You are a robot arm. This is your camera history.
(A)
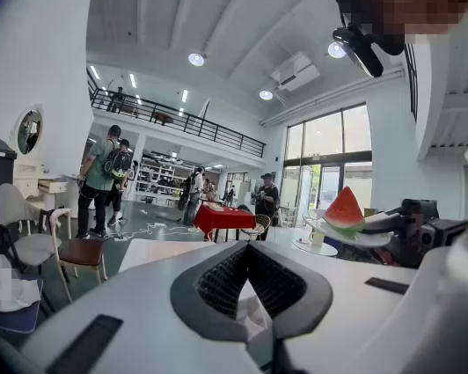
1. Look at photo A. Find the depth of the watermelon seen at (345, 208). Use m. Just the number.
0.17
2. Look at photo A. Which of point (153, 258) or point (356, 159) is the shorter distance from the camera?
point (153, 258)
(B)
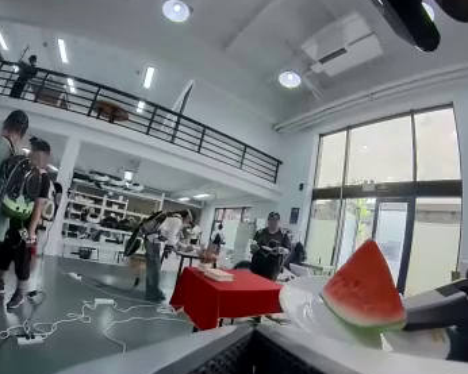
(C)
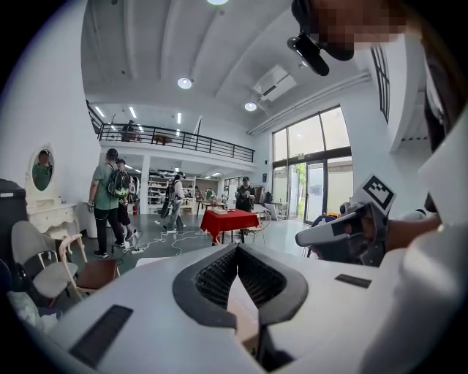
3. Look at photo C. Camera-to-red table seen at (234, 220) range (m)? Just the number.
1.62
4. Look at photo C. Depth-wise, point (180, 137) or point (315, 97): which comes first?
point (315, 97)
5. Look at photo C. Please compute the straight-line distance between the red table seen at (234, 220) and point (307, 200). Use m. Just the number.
3.52
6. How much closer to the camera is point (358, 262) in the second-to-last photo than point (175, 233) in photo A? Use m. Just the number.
2.47
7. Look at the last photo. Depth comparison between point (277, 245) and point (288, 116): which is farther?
point (288, 116)
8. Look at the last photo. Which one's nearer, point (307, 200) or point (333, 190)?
point (333, 190)
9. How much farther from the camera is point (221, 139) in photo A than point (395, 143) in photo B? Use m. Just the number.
1.70
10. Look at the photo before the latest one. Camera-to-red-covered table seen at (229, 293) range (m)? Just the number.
1.22
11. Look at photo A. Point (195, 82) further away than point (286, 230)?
yes
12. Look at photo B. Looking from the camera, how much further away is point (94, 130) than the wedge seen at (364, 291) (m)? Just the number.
3.69
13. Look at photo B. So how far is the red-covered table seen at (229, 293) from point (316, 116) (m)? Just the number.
5.44
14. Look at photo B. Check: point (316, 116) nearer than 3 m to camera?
no
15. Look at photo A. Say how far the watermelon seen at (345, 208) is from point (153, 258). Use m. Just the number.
0.91
